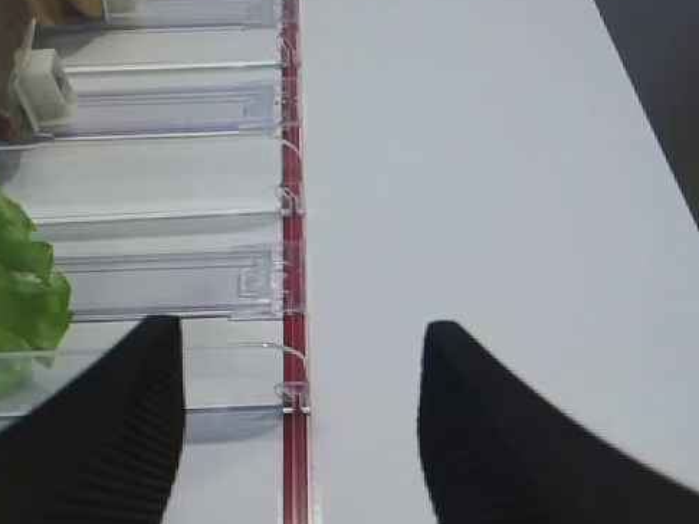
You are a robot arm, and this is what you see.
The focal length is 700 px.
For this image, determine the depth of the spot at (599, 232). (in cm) 35.9 cm.
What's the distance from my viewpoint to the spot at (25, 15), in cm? 36.6 cm.
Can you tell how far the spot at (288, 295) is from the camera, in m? 0.334 m.
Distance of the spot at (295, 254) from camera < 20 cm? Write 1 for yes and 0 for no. 0
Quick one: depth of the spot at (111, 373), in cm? 9.4 cm.
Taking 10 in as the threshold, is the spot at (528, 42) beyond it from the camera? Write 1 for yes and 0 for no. 1
